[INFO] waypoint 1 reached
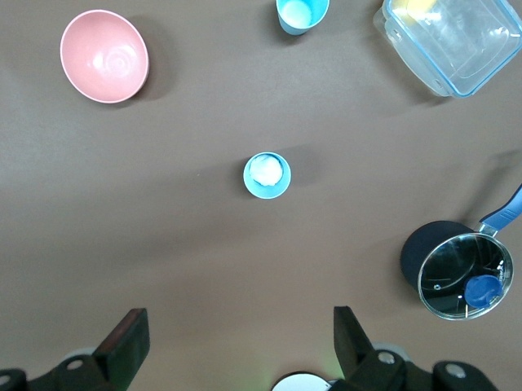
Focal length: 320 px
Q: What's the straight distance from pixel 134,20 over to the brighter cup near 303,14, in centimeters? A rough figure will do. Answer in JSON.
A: {"answer_cm": 28}
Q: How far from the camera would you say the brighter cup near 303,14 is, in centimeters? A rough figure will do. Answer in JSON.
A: {"answer_cm": 52}
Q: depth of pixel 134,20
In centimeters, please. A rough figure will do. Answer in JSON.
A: {"answer_cm": 52}
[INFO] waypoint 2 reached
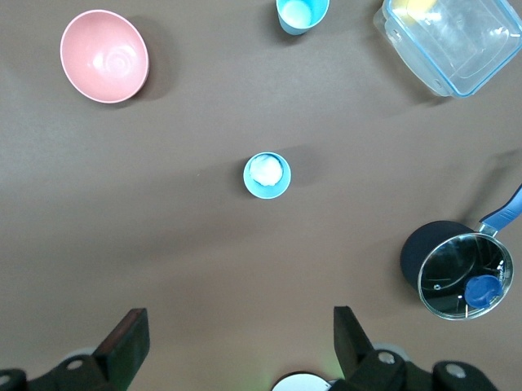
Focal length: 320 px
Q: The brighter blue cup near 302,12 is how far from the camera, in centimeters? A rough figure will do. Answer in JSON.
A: {"answer_cm": 52}
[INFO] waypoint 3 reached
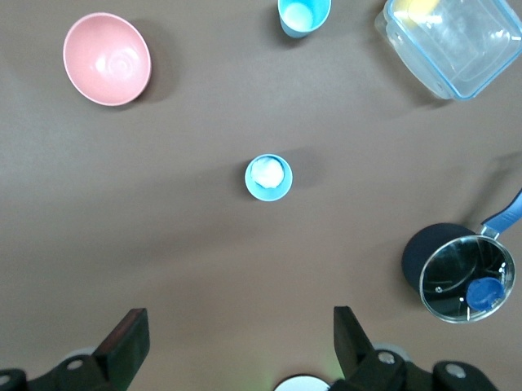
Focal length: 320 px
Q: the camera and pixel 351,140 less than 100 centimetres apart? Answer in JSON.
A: {"answer": true}
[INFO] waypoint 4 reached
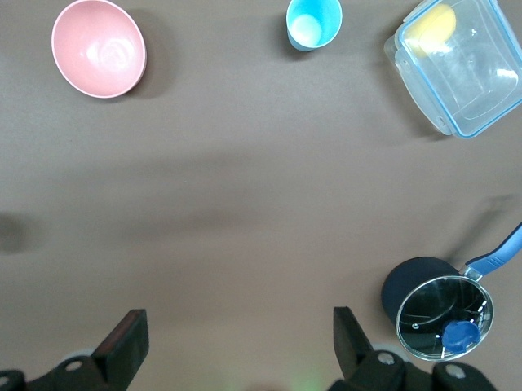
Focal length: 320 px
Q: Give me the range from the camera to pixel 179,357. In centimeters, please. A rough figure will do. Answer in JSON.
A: {"answer_cm": 65}
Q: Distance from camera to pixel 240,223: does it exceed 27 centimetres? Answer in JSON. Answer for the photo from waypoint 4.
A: {"answer": true}
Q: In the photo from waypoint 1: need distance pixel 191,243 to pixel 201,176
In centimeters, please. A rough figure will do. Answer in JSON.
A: {"answer_cm": 14}
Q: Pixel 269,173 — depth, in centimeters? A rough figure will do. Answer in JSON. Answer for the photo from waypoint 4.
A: {"answer_cm": 56}
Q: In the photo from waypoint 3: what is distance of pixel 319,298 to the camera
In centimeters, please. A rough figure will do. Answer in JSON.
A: {"answer_cm": 65}
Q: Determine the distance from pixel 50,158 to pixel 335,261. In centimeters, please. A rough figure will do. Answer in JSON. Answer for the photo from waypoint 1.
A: {"answer_cm": 57}
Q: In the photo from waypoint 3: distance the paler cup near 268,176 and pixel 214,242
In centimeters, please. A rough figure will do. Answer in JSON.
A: {"answer_cm": 17}
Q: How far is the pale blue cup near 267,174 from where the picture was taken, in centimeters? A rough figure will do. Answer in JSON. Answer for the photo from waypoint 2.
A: {"answer_cm": 57}
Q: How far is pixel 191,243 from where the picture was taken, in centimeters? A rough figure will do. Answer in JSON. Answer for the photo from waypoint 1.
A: {"answer_cm": 62}
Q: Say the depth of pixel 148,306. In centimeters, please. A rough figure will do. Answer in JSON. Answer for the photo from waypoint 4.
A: {"answer_cm": 62}
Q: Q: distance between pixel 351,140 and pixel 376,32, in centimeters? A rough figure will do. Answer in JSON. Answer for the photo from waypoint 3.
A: {"answer_cm": 19}
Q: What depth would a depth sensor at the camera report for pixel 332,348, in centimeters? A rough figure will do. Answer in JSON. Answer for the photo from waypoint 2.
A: {"answer_cm": 69}
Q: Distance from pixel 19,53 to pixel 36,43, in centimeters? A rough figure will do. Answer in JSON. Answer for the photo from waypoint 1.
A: {"answer_cm": 3}
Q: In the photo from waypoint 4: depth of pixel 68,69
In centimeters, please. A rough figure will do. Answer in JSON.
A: {"answer_cm": 48}
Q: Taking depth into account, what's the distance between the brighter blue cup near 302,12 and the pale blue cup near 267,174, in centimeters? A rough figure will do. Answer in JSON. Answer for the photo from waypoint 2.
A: {"answer_cm": 28}
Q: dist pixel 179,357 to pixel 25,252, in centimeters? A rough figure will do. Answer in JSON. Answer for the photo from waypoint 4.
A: {"answer_cm": 36}
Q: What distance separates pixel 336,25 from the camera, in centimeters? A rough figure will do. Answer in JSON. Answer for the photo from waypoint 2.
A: {"answer_cm": 53}
